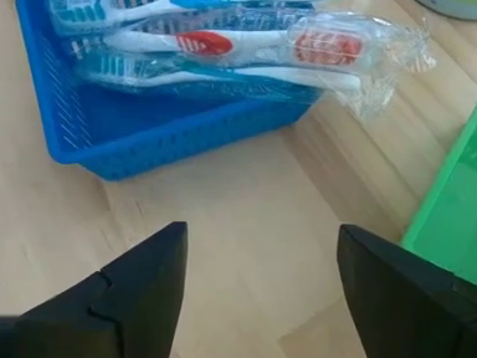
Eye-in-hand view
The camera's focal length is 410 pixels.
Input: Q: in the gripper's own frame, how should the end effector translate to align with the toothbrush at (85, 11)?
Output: Left 0.090 meters, up 0.059 meters.
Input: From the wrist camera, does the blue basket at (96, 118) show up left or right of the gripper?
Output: Left.
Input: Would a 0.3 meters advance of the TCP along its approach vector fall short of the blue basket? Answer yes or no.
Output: No.
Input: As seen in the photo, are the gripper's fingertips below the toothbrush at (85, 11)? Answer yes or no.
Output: Yes.
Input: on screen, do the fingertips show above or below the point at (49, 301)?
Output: Above.
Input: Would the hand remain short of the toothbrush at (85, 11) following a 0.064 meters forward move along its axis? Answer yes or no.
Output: Yes.
